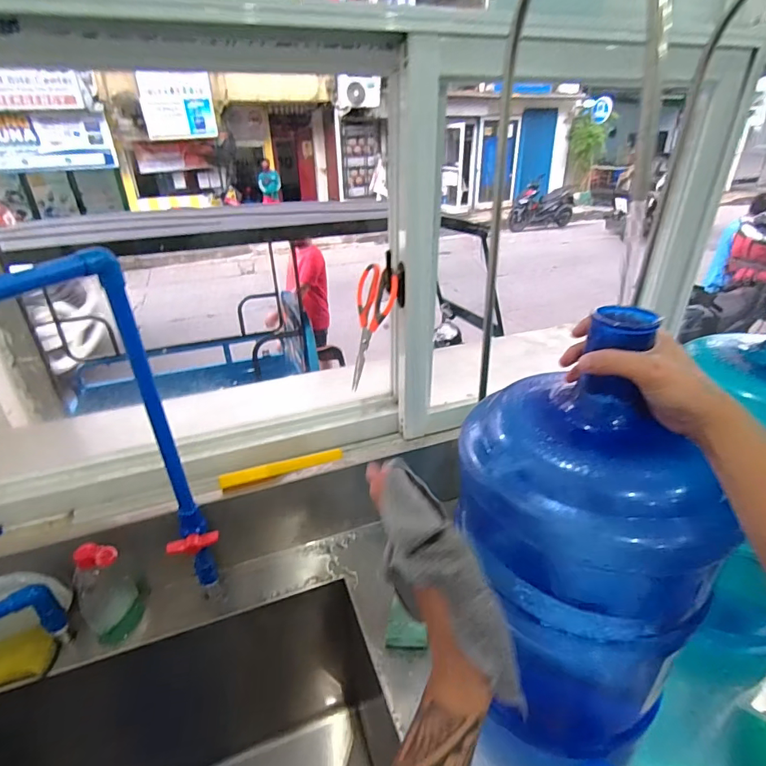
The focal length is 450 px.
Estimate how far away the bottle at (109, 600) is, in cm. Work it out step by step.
Opposite edges: (82, 544), (128, 638)
True span across the line of sight ≈ 14.8 cm
Apparent span = √((128 − 82)² + (638 − 544)²) = 105 px
Distance = focal length × true span ÷ apparent span = 450 × 14.8 ÷ 105 = 63.4 cm
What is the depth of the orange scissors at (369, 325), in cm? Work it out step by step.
Opposite edges: (382, 268), (354, 392)
True span across the line of sight ≈ 20.7 cm
Apparent span = √((382 − 354)² + (392 − 268)²) = 127 px
Distance = focal length × true span ÷ apparent span = 450 × 20.7 ÷ 127 = 73.3 cm
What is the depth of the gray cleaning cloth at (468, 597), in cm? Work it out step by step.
Opposite edges: (380, 492), (526, 713)
True span across the line of sight ≈ 17.9 cm
Apparent span = √((526 − 380)² + (713 − 492)²) = 265 px
Distance = focal length × true span ÷ apparent span = 450 × 17.9 ÷ 265 = 30.4 cm
